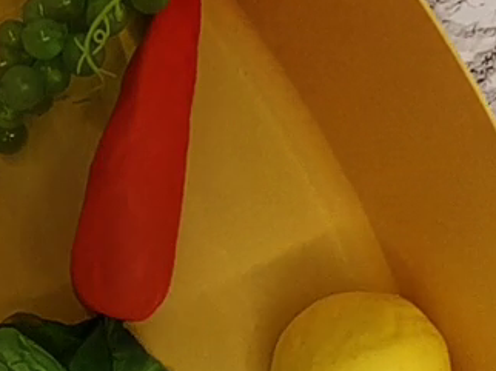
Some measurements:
Question: Was the camera aimed too far right to have the carrot centred?
Answer: Yes.

Question: If an object sitting exactly at the photo's centre swapped places with the carrot, which way would that object move, right or left?
Answer: Left.

